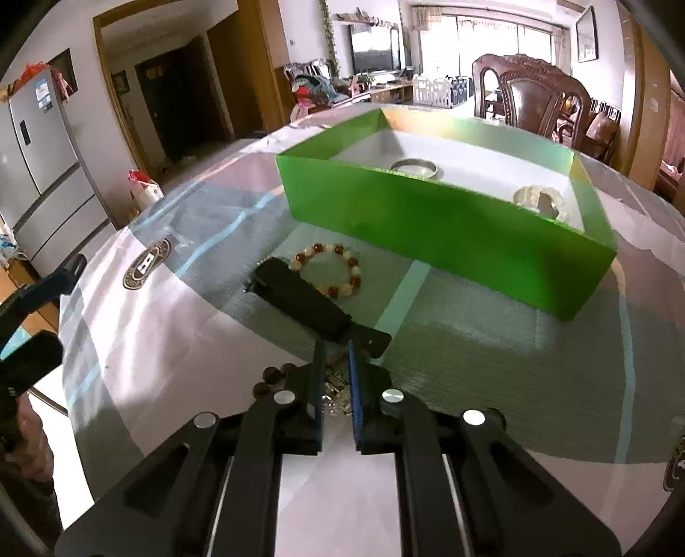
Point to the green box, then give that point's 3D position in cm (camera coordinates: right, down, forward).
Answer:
[428,214], at (6.0, -4.2, 16.5)

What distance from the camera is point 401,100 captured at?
374.6 cm

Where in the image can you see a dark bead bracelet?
[274,379]

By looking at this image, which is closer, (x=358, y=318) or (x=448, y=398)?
(x=448, y=398)

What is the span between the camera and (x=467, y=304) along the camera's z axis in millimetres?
170

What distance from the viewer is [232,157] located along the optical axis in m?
0.469

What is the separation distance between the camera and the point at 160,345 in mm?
178

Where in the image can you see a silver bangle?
(414, 168)

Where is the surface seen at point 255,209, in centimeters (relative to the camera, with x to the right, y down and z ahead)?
(-9.9, -8.3, 29.6)

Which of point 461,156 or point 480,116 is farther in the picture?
point 480,116

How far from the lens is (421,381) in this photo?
5.51 inches

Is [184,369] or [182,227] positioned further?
[182,227]

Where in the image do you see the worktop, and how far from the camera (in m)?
(492, 364), 0.137 m

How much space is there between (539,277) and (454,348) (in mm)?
76

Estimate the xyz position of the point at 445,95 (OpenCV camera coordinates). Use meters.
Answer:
(1.834, -3.156, 3.478)

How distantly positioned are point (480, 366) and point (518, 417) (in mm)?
42

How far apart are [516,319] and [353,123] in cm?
27.4

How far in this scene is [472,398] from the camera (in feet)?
0.414

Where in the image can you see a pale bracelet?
(540, 202)

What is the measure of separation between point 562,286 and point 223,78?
173.32 inches

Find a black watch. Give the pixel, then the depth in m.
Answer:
(306,300), 0.163 m

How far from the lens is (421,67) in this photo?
158.37 inches

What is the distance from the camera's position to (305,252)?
226 mm
